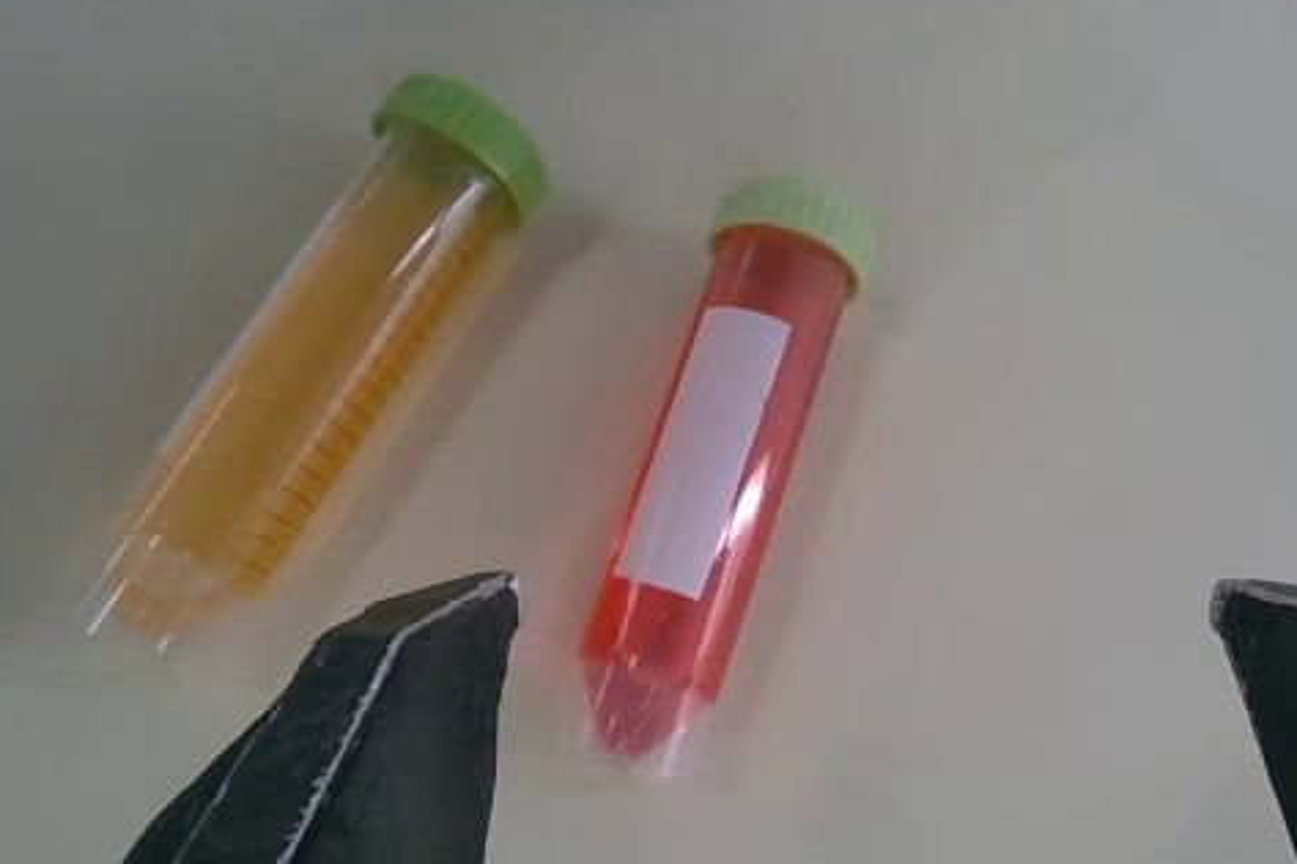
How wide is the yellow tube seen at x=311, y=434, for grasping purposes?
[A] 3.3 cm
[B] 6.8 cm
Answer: A
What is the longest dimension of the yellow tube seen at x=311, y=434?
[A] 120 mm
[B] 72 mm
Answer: A
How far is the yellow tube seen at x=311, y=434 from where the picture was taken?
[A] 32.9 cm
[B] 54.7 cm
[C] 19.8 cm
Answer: C
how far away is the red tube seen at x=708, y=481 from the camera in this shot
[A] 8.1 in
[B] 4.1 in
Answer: A
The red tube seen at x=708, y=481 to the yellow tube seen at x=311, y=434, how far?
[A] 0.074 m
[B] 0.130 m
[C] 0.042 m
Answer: A
